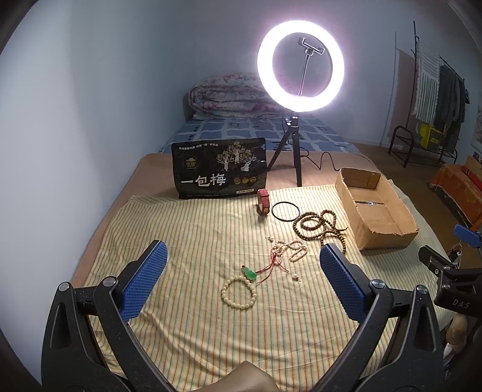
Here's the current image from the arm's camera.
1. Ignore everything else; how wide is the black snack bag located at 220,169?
14.6 centimetres
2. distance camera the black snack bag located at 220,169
45.5 centimetres
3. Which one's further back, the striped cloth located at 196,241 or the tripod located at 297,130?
the tripod
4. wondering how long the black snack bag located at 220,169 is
23.4 centimetres
